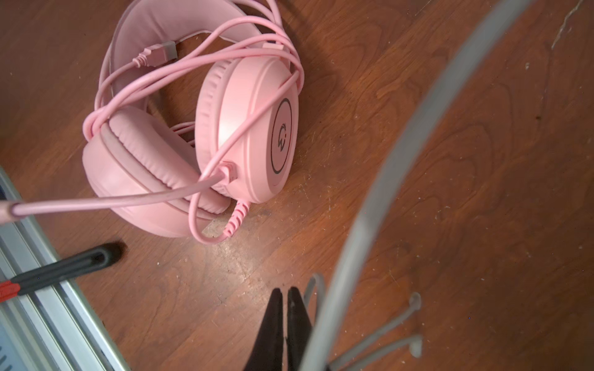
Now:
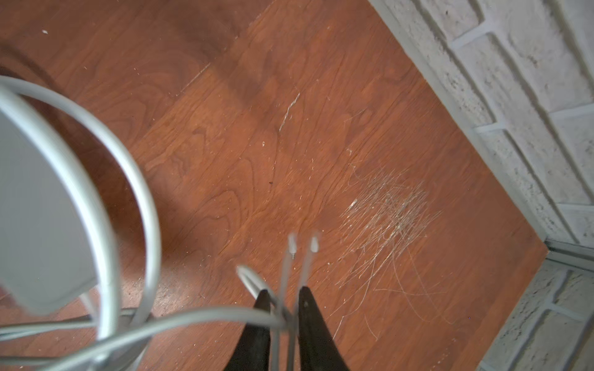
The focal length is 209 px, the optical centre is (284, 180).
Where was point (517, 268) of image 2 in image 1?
out of view
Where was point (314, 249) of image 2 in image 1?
out of view
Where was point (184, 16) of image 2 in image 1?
out of view
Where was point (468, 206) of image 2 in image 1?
out of view
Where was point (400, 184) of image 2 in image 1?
out of view
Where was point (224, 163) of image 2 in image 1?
[470, 91]
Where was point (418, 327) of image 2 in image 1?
out of view
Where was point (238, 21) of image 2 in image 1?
out of view
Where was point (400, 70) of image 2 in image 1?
out of view
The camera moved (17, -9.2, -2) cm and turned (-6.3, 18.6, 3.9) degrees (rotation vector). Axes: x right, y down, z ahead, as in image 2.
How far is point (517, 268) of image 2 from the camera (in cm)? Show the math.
Same point in image 1: out of view, so can't triangulate
Depth ≈ 35.8 cm
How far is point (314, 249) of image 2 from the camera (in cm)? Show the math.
Same point in image 1: out of view, so can't triangulate
Depth ≈ 27.7 cm
